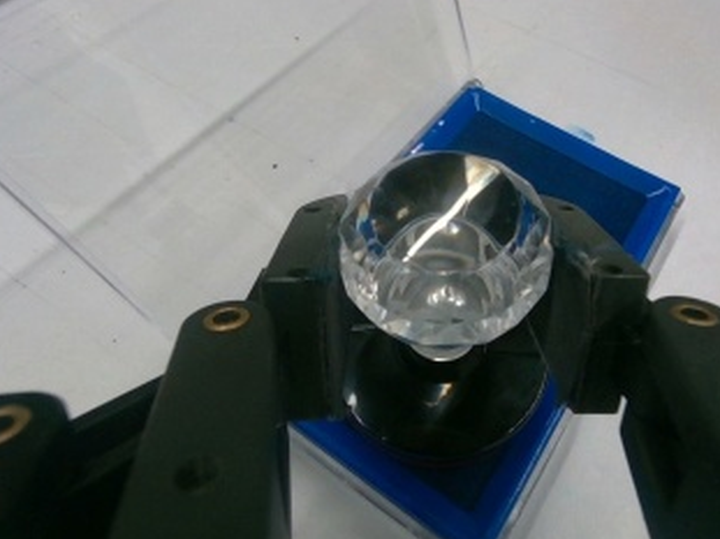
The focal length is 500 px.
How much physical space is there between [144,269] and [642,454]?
5.89 inches

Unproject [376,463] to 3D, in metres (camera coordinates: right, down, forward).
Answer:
(0.004, 0.046, 0.117)

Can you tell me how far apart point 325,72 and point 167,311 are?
0.117m

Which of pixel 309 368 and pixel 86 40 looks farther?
pixel 86 40

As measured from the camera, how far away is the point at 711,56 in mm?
214

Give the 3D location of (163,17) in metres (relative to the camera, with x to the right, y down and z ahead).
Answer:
(-0.087, -0.112, 0.232)

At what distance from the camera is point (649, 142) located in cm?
18.9

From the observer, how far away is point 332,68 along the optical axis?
8.41 inches

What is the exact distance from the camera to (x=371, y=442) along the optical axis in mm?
116

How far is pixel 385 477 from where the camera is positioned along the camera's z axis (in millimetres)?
118

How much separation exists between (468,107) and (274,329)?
13.2 cm

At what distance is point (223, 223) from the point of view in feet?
0.577

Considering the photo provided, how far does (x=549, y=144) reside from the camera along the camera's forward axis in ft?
0.560

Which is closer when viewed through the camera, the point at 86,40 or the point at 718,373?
the point at 718,373

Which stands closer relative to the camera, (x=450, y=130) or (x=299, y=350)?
(x=299, y=350)

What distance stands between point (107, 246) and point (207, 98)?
7.3cm

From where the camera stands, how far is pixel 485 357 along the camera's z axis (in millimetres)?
111
